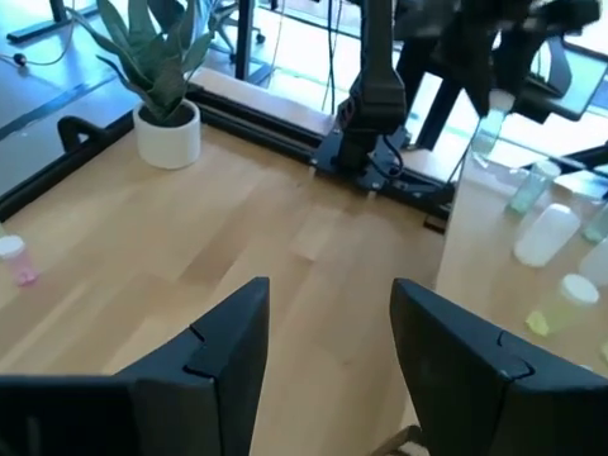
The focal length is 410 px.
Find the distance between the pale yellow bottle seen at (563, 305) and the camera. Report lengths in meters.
0.326 m
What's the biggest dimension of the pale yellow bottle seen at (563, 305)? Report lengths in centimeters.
6.4 cm
